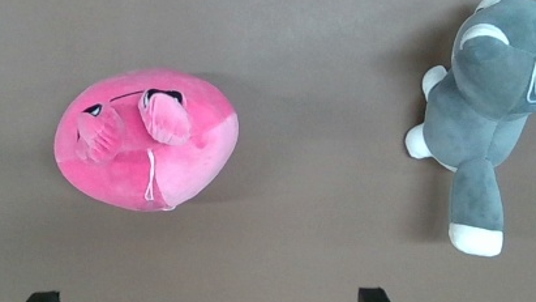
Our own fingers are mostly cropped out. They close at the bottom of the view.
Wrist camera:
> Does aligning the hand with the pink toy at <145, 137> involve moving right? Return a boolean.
False
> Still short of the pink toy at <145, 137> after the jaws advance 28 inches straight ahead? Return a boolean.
False
